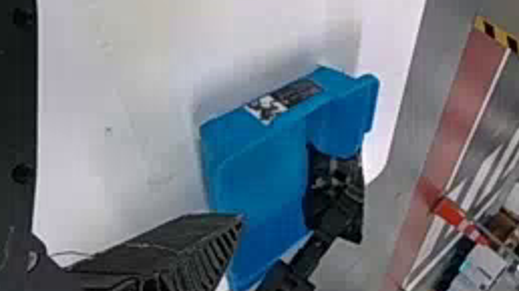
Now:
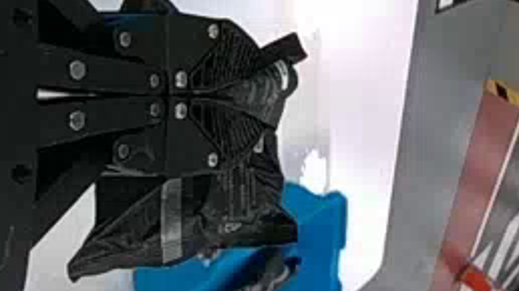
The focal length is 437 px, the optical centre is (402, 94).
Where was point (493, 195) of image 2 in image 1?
[471, 134]
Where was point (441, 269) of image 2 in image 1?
[417, 201]
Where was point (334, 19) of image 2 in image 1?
out of view
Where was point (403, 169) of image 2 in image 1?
hidden
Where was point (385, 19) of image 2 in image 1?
out of view
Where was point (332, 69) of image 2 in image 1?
out of view
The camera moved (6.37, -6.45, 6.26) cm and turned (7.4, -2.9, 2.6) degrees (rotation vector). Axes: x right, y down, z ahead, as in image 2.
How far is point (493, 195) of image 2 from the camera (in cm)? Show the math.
In image 1: (471, 134)
Lens distortion: small
Without the rotation = (471, 134) rotated by (-7.4, 2.9, -2.6) degrees = (499, 189)
Parallax in x = 499 - 493 = 6 px, too small to triangulate
Depth by eye: about 434.9 cm
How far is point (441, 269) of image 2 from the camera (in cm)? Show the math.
In image 1: (417, 201)
Lens distortion: small
Without the rotation = (417, 201) rotated by (-7.4, 2.9, -2.6) degrees = (447, 262)
Parallax in y = 262 - 269 = -7 px, too small to triangulate
Depth by eye: about 427.3 cm
